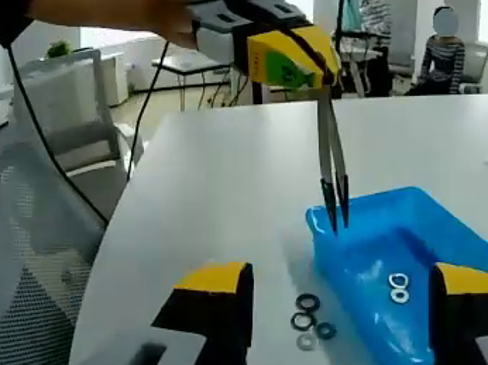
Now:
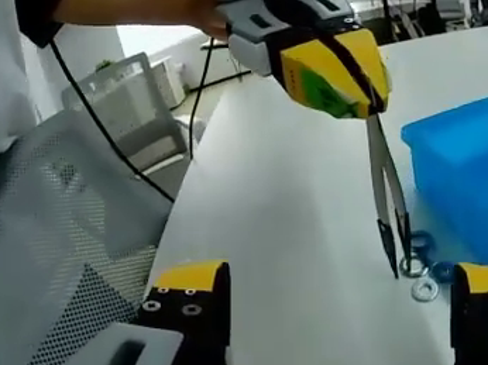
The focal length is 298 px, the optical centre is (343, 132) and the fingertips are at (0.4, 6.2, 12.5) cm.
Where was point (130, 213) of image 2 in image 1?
[59, 220]
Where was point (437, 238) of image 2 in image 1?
[323, 303]
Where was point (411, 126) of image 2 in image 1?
[314, 210]
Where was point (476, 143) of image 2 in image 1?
[373, 227]
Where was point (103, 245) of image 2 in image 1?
[35, 249]
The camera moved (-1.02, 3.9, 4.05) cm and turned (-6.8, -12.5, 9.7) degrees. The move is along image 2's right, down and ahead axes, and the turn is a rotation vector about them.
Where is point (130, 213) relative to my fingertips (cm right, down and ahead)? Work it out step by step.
In image 1: (59, 220)
Lens distortion: too large to triangulate
Depth by eye ≈ 23.6 cm
Right of the camera ≈ -21.4 cm
Down from the camera ≈ 8.1 cm
Offset = (right, down, depth) - fingertips = (-21.4, 8.1, 23.6) - (0.4, 6.2, 12.5) = (-21.8, 1.9, 11.1) cm
Between the fingers? no
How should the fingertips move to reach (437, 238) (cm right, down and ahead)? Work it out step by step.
In image 1: (323, 303)
Lens distortion: too large to triangulate
Depth by eye ≈ 18.3 cm
Right of the camera ≈ 6.3 cm
Down from the camera ≈ 7.1 cm
Offset = (right, down, depth) - fingertips = (6.3, 7.1, 18.3) - (0.4, 6.2, 12.5) = (5.9, 0.9, 5.8) cm
Between the fingers? no
